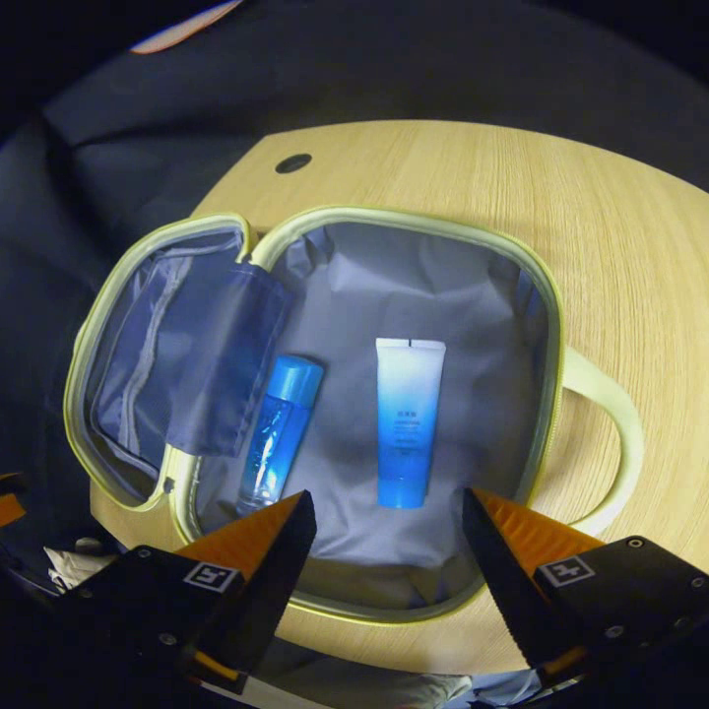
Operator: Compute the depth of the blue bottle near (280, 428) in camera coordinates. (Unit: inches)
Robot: 8.4 inches
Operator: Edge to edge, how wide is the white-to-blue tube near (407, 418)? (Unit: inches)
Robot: 1.5 inches
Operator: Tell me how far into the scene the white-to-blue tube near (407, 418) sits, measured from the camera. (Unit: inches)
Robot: 7.9 inches
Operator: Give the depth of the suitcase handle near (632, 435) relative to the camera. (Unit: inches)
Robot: 4.9 inches
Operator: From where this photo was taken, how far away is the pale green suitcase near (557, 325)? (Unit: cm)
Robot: 15.3 centimeters
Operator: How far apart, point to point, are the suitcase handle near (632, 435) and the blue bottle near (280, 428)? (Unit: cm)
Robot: 22.4 centimeters
